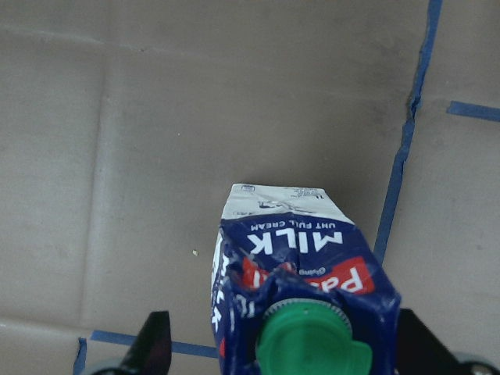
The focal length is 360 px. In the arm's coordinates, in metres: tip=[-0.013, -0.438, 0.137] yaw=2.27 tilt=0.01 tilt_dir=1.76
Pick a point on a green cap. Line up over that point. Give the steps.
Green cap: pixel (306, 335)
Spot straight below the gripper: (266, 240)
Offset right in the picture ≈ 0.005 m
Offset up in the picture ≈ 0.019 m (measured in the arm's xy plane; from this camera angle, the point appears below the landing spot)
Picture right, in the arm's axes = (cos(yaw), sin(yaw)) = (cos(2.27), sin(2.27)) = (-0.644, 0.765)
Picture up, in the arm's axes = (-sin(yaw), cos(yaw)) = (-0.765, -0.644)
Move = offset right · picture right + offset up · picture up = 0.005 · (-0.644, 0.765) + 0.019 · (-0.765, -0.644) = (-0.018, -0.008) m
New position = tip + move = (-0.013, -0.438) + (-0.018, -0.008) = (-0.031, -0.446) m
Length of the move = √((-0.018)² + (-0.008)²) = 0.01970 m
Lined up before moving (within 0.02 m)? 0.01970 < 0.02, so yes
